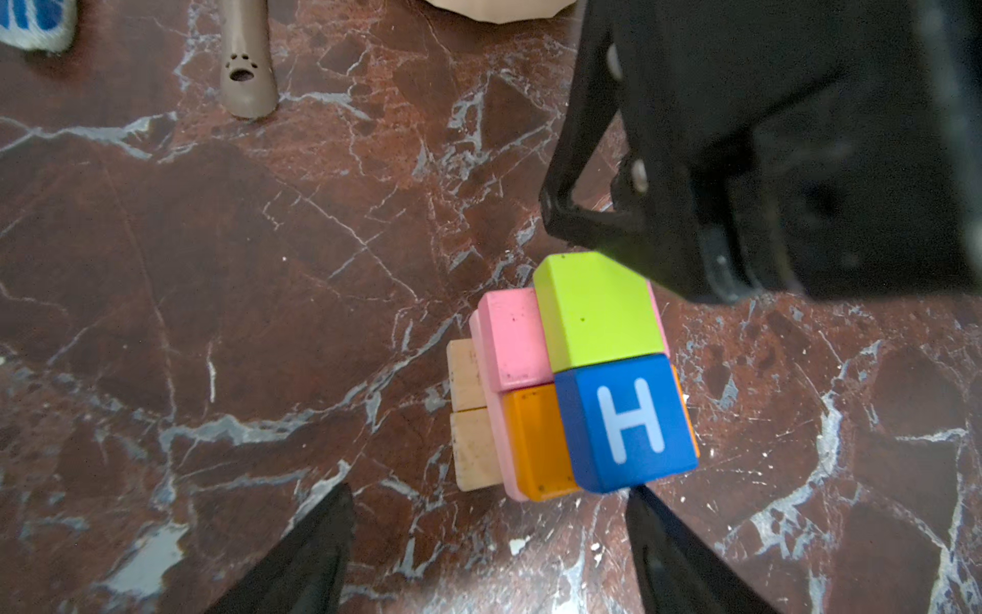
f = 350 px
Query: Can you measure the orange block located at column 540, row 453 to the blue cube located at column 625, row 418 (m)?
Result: 0.026 meters
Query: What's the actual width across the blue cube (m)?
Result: 0.033 meters
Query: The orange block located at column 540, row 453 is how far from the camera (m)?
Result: 0.099 meters
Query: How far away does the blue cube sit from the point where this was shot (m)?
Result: 0.090 meters
